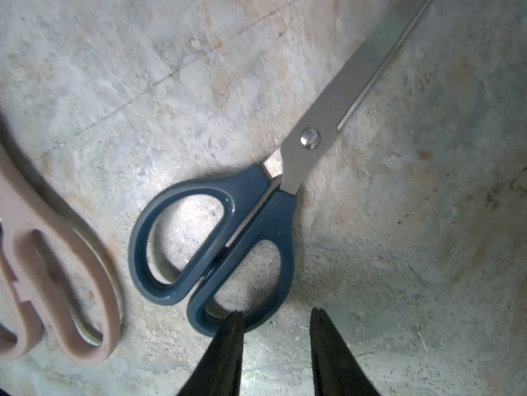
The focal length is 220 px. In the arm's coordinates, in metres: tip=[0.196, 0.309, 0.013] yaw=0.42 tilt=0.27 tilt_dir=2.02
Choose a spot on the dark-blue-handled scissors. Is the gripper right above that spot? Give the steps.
Dark-blue-handled scissors: at (255, 194)
Spot straight below the gripper: (274, 312)
Offset right in the image ~ -0.008 m
Offset up in the image ~ 0.051 m
Image right, in the arm's axes = (cos(yaw), sin(yaw)) = (cos(0.42), sin(0.42)) = (0.913, 0.408)
Image up, in the arm's axes = (-sin(yaw), cos(yaw)) = (-0.408, 0.913)
Move = offset right * image right + offset up * image up = -0.008 * (0.913, 0.408) + 0.051 * (-0.408, 0.913) = (-0.028, 0.043) m
Target = tip + move = (0.196, 0.309) + (-0.028, 0.043) = (0.168, 0.352) m
Distance to move = sqrt((-0.028)**2 + 0.043**2) = 0.051 m
Lined up (within 0.02 m)? 0.051 >= 0.02, so no
